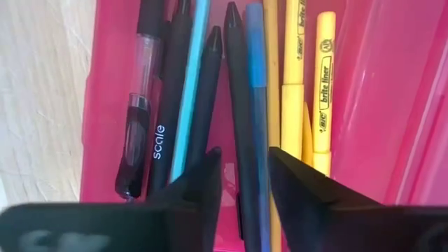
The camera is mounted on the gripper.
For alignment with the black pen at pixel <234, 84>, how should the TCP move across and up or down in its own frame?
0.4 cm to the left / 3.5 cm up

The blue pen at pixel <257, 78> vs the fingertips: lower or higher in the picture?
higher

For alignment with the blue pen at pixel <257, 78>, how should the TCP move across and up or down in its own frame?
0.7 cm to the right / 3.8 cm up

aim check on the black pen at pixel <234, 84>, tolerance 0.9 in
no

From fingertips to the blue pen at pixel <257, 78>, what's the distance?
4.4 cm

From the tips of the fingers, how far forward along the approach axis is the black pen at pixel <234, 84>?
2.0 cm

